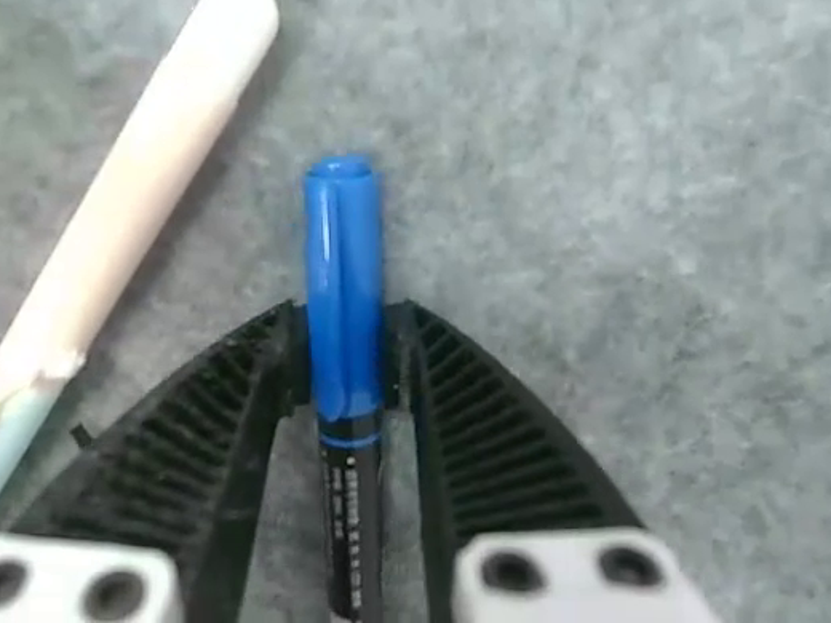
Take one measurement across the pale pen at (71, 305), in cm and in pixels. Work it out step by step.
Real size: about 1.2 cm
Edges: (34, 284), (103, 324)
Size in pixels = sqrt((103 - 34)^2 + (324 - 284)^2) = 80 px
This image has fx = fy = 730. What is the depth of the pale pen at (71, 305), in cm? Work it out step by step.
Depth = focal length * real size / size in pixels = 730 * 1.2 / 80 = 10.9 cm
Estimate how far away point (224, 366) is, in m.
0.10
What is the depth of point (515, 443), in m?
0.09
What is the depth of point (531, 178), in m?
0.10
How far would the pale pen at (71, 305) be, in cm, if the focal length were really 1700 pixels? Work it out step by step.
Depth = focal length * real size / size in pixels = 1700 * 1.2 / 80 = 25.5 cm
